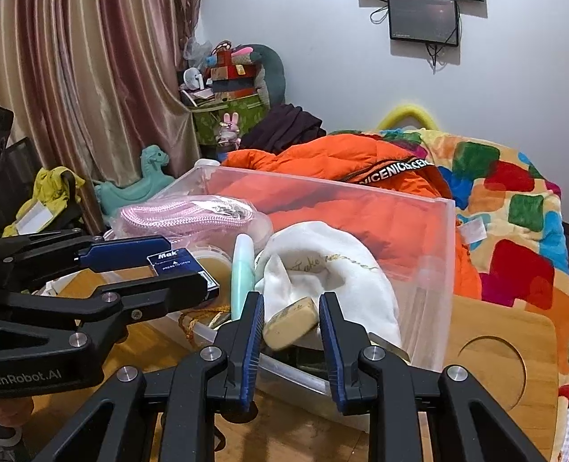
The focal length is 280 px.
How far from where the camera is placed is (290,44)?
1.57m

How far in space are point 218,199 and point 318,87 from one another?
1.75m

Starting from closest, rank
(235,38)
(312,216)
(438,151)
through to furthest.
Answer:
(312,216), (438,151), (235,38)

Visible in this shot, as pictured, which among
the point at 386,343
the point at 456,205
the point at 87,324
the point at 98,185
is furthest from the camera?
the point at 98,185

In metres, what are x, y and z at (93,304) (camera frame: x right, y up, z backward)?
(-0.073, -0.028, -0.084)

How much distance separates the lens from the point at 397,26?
1.12m

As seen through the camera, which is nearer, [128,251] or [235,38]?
[128,251]

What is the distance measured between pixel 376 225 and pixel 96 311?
0.675ft

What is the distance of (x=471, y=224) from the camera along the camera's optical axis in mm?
348

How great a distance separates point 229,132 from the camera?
1.15 meters

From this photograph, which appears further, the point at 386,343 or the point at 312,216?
the point at 312,216

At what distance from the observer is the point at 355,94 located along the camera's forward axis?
5.177 feet

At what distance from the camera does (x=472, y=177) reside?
0.66m

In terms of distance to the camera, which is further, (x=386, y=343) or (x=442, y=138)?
(x=442, y=138)

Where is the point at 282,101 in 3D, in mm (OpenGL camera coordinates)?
(-18, 872, -1722)

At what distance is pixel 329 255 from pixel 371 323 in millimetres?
45

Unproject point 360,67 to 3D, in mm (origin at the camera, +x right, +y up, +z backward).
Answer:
(469, 1014, -1452)

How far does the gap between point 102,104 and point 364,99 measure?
1.71 metres

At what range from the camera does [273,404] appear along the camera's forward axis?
158 mm

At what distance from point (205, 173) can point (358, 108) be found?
1.62 meters

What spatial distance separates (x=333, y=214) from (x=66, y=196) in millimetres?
1484

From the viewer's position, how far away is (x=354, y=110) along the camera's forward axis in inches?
64.61

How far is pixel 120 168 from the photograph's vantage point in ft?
5.46
